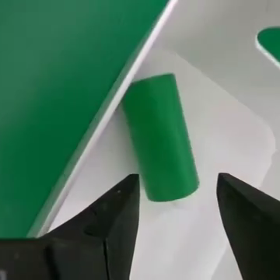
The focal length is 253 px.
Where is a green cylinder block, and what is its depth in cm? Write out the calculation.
Position in the image: (161, 136)
Opposite edges: (145, 78), (174, 200)
Size in pixels = sqrt((174 - 145)^2 + (200 - 78)^2) = 125 px
Physical size: about 6.7 cm
Depth = focal length * physical size / size in pixels = 253 * 6.7 / 125 = 13.6 cm
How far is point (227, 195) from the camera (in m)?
0.091
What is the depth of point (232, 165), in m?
0.189
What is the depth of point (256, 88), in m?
0.151
